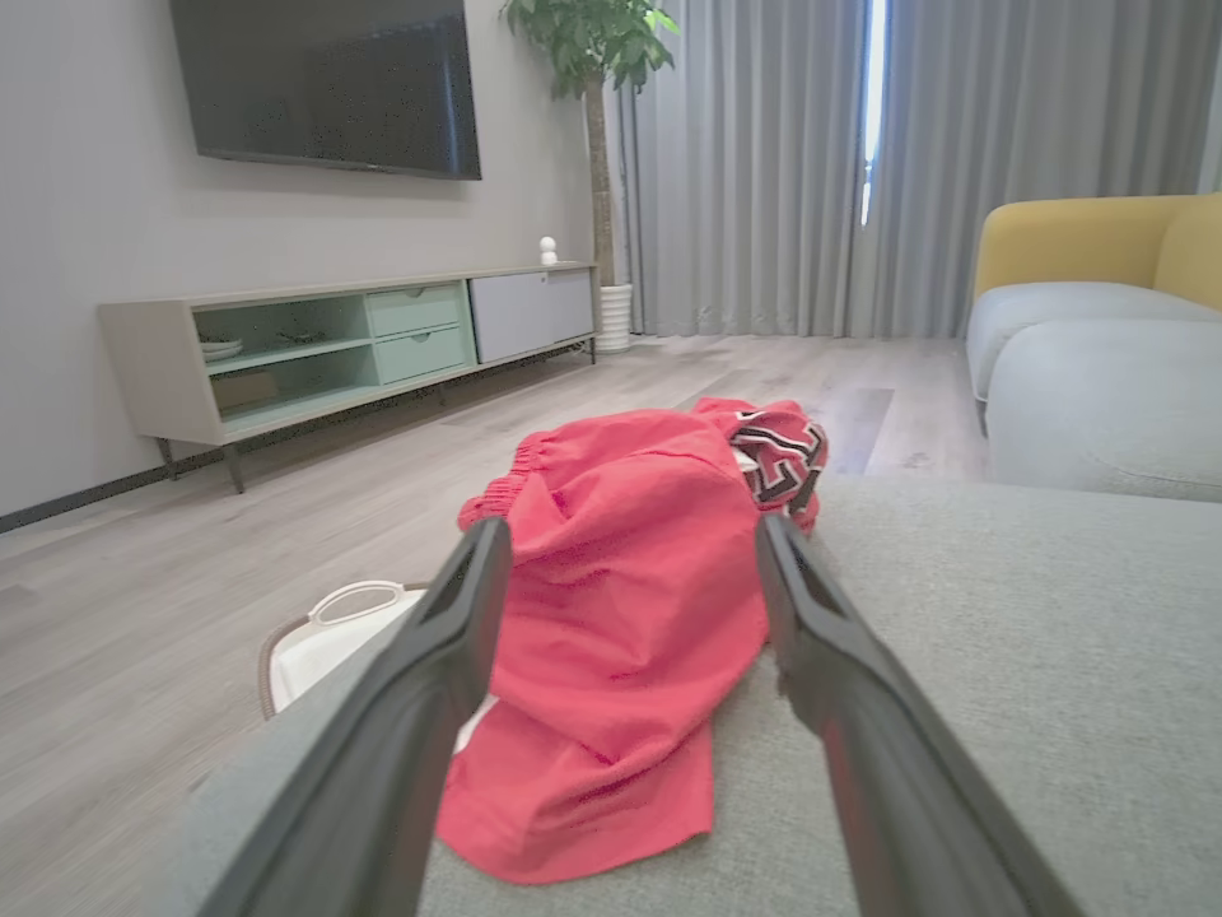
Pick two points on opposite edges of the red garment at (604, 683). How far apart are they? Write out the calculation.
Real span: about 20.0 cm
Edges: (591, 872), (624, 414)
Span in the image = sqrt((624 - 591)^2 + (872 - 414)^2) = 459 px
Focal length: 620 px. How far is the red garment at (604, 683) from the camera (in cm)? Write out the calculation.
Distance = focal length * real span / span in the image = 620 * 20.0 / 459 = 27.0 cm
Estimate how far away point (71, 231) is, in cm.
149.0
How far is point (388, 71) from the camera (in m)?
2.140
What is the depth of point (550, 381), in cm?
282.5
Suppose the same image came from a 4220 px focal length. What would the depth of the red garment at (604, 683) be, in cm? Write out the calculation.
Distance = focal length * real span / span in the image = 4220 * 20.0 / 459 = 183.9 cm
